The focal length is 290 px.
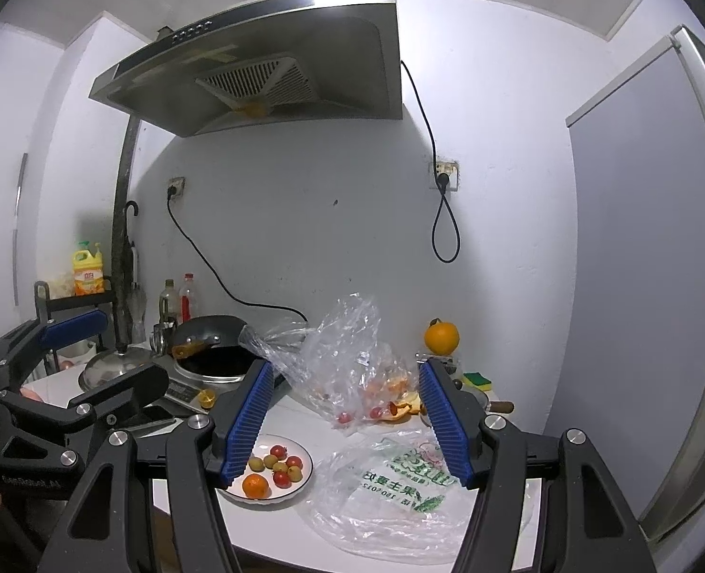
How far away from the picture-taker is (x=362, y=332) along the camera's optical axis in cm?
65.4

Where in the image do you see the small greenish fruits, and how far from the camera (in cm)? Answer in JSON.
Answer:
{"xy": [269, 461], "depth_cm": 42.4}

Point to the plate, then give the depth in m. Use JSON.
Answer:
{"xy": [303, 471], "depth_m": 0.422}

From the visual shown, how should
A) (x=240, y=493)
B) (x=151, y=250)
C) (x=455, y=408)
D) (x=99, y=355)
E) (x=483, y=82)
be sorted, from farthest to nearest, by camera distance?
(x=151, y=250), (x=483, y=82), (x=99, y=355), (x=240, y=493), (x=455, y=408)

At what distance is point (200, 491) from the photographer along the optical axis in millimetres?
51

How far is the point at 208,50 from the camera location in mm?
471

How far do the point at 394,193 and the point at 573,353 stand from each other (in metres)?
0.691

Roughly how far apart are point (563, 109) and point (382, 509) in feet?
4.268

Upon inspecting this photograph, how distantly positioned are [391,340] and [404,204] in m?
0.420

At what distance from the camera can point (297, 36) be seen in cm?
46.7

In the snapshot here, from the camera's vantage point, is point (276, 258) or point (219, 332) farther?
point (276, 258)

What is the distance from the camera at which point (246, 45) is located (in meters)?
0.482

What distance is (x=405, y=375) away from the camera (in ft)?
2.421

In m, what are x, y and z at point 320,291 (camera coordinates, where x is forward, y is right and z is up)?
(0.929, -0.101, -0.017)

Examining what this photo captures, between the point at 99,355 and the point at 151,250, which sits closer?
the point at 99,355

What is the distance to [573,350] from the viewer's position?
1.891 ft

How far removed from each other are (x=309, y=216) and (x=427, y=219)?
37.1 centimetres

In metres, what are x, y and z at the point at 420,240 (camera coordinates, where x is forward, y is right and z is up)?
(0.866, 0.205, 0.137)

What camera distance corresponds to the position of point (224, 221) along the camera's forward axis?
0.968 m
